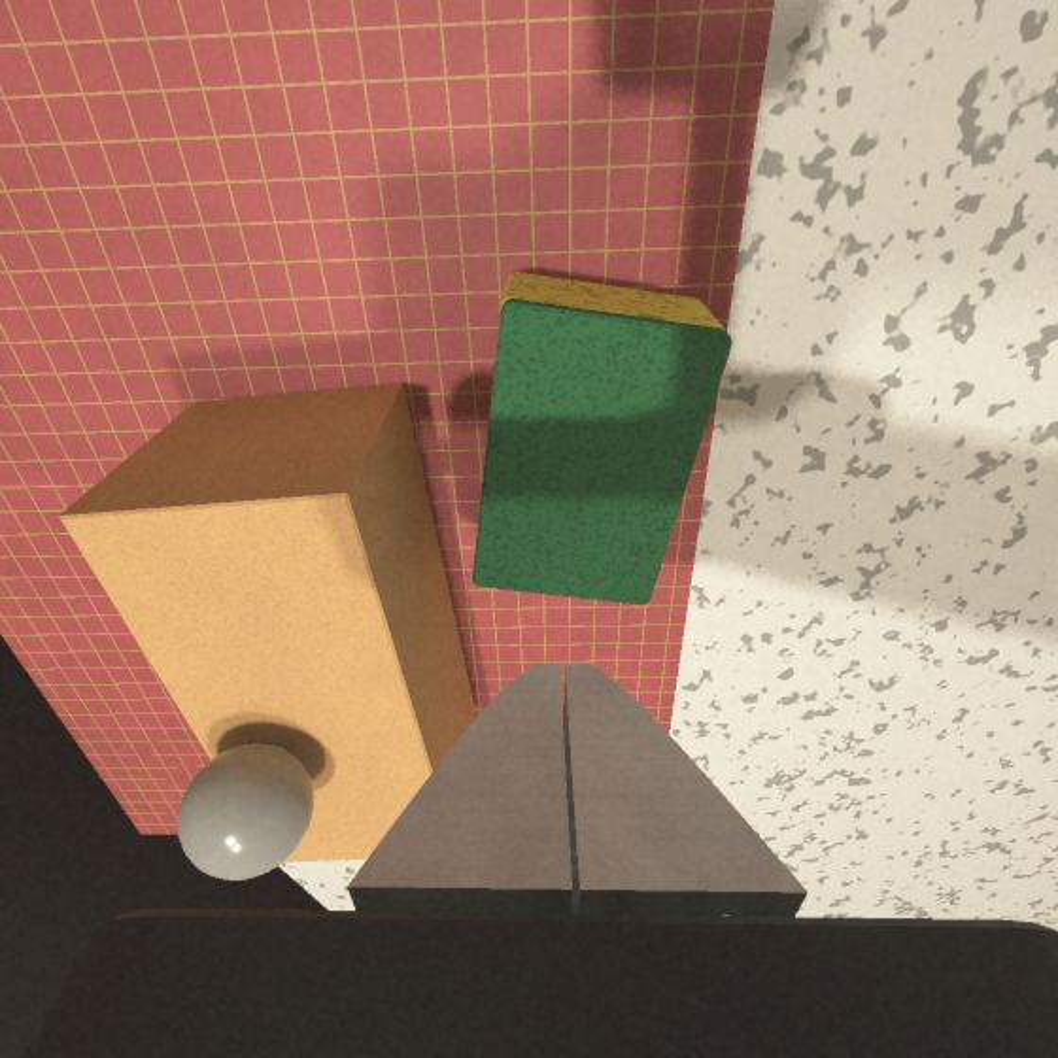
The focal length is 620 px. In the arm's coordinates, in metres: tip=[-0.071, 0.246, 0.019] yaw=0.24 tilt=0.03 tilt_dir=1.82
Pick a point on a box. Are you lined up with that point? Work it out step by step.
Box: at (291, 594)
Going straight down, the gripper lands at: (554, 491)
Error right in the image ≈ -0.074 m
Error up in the image ≈ -0.013 m
Image right, in the arm's axes = (cos(yaw), sin(yaw)) = (cos(0.24), sin(0.24)) = (0.971, 0.238)
Image up, in the arm's axes = (-sin(yaw), cos(yaw)) = (-0.238, 0.971)
Move = error right · image right + error up · image up = -0.074 · (0.971, 0.238) + (-0.013) · (-0.238, 0.971) = (-0.069, -0.030) m
Goal = tip + move = (-0.071, 0.246) + (-0.069, -0.030) = (-0.140, 0.216) m
Distance to move = √((-0.069)² + (-0.030)²) = 0.075 m
Lined up (within 0.02 m)? 0.075 ≥ 0.02, so no
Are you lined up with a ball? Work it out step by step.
Ball: at (246, 811)
Going straight down, the gripper lands at: (554, 491)
Error right in the image ≈ -0.090 m
Error up in the image ≈ -0.071 m
Image right, in the arm's axes = (cos(yaw), sin(yaw)) = (cos(0.24), sin(0.24)) = (0.971, 0.238)
Image up, in the arm's axes = (-sin(yaw), cos(yaw)) = (-0.238, 0.971)
Move = error right · image right + error up · image up = -0.090 · (0.971, 0.238) + (-0.071) · (-0.238, 0.971) = (-0.070, -0.090) m
Goal = tip + move = (-0.071, 0.246) + (-0.070, -0.090) = (-0.141, 0.156) m
Distance to move = √((-0.070)² + (-0.090)²) = 0.114 m
Lined up (within 0.02 m)? 0.114 ≥ 0.02, so no
